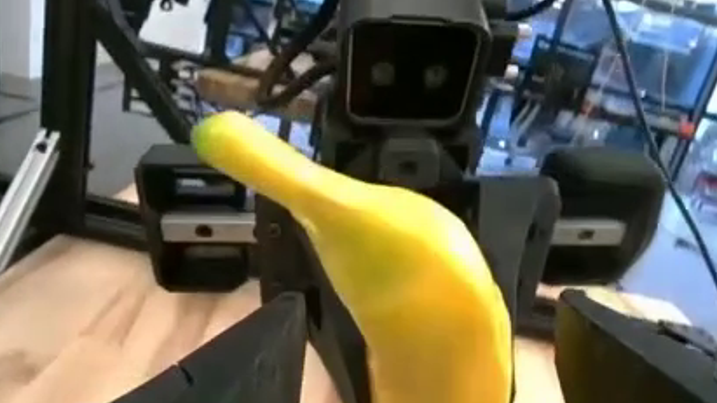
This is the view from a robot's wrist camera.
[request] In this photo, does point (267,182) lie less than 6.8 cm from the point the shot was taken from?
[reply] no
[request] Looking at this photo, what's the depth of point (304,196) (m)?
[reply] 0.108 m, roughly.
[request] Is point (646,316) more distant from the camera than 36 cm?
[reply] yes
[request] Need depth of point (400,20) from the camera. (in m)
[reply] Roughly 0.182 m.
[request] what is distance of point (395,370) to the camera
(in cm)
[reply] Approximately 12.5 cm.
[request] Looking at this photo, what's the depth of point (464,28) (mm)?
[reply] About 184 mm from the camera.
